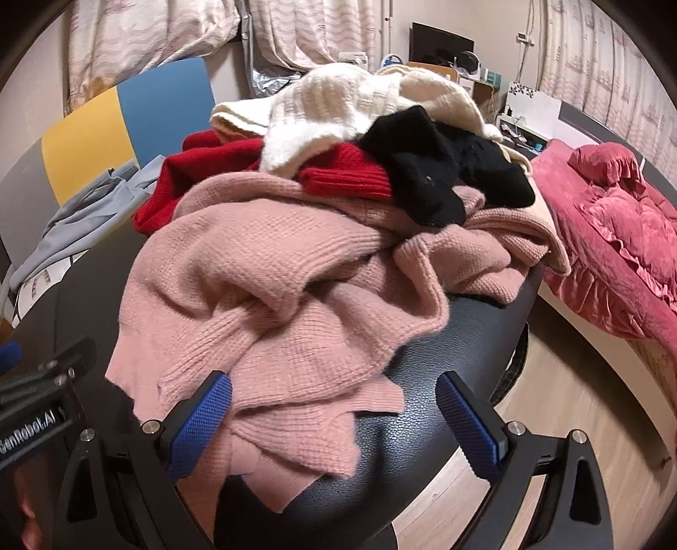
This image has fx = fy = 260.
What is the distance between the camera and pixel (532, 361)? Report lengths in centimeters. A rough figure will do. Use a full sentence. Along the camera's viewing axis, pixel (532, 361) is 70 cm out.
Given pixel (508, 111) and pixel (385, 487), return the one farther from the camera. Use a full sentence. Of pixel (508, 111) and pixel (385, 487), the one sitting further away is pixel (508, 111).
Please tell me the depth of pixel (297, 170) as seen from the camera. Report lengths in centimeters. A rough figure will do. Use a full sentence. The camera is separated from pixel (297, 170) by 19 cm.
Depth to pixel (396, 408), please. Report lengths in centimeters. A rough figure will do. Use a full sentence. The distance between the camera and pixel (396, 408) comes out to 16 cm.
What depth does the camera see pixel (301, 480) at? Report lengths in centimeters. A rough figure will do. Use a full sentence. The camera sees pixel (301, 480) at a depth of 13 cm.
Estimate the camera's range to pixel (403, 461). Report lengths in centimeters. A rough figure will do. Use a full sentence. In camera coordinates, pixel (403, 461) has a depth of 14 cm.
